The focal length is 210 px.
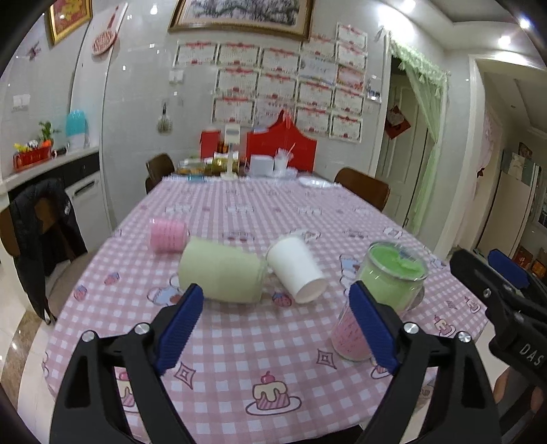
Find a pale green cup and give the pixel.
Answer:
[221,275]

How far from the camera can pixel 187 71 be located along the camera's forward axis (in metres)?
0.98

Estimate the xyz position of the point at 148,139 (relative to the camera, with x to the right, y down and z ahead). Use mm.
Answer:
(-841, -591, 1130)

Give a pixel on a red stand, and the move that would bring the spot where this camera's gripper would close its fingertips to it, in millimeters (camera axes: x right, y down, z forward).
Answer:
(299,152), offset (149, -491, 1076)

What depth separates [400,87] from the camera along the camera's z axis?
172.1 cm

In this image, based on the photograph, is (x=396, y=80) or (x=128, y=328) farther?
(x=396, y=80)

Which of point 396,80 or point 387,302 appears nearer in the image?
point 387,302

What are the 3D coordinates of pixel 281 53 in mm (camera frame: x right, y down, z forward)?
(40, -1171, 1050)

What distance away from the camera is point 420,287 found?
158 mm

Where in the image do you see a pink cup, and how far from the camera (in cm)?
[168,236], 33.7 cm

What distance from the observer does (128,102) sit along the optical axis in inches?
37.88

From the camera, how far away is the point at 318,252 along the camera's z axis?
430 millimetres

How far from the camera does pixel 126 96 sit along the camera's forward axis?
3.062 feet

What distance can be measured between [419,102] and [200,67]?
186.0cm

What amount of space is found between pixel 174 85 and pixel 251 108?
0.55m

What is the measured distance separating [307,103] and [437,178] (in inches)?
65.15

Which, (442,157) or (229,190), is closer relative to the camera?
(229,190)

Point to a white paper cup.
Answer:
(296,268)

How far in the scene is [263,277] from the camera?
25.8 centimetres

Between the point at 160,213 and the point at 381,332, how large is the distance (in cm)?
56.2

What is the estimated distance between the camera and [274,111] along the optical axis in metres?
1.24
